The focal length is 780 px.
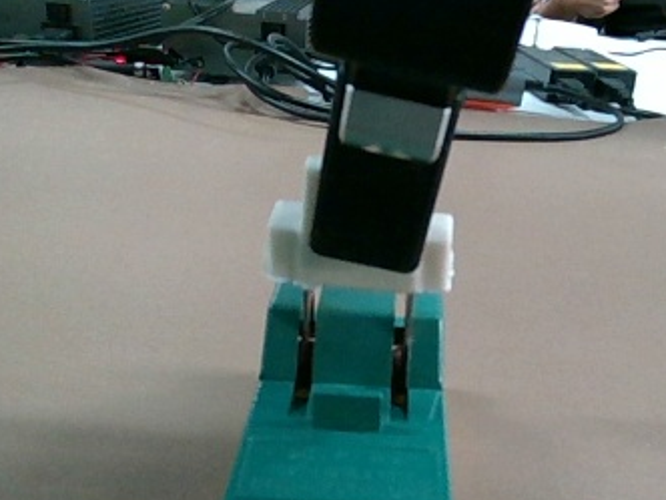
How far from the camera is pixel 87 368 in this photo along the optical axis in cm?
23.9

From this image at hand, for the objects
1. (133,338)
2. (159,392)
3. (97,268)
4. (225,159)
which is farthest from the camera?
(225,159)

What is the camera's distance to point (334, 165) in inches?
5.94

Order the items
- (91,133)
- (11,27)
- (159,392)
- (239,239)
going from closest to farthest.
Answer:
(159,392) → (239,239) → (91,133) → (11,27)

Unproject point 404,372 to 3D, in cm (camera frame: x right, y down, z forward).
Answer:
(1.6, 2.8, 17.7)

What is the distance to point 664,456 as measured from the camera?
7.99 inches

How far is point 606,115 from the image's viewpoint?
23.96 inches

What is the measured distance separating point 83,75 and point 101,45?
0.028 meters

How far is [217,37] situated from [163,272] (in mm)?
360

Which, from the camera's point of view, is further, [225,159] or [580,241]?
[225,159]

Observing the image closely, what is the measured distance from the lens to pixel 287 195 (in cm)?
39.2

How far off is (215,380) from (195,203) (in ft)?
0.517

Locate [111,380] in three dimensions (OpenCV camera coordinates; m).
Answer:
(-0.065, 0.039, 0.233)

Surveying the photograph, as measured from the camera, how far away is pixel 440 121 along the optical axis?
0.142 metres

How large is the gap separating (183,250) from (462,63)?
0.212m

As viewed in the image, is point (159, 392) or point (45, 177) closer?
point (159, 392)

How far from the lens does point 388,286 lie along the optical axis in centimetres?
16.9

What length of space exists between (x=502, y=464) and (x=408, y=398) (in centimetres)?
4.6

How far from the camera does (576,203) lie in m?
0.403

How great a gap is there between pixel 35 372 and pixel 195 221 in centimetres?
13.1

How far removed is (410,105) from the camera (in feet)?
0.465

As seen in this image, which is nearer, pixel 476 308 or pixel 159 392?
pixel 159 392

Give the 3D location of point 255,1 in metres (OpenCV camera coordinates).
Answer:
(-0.065, -0.215, 0.702)
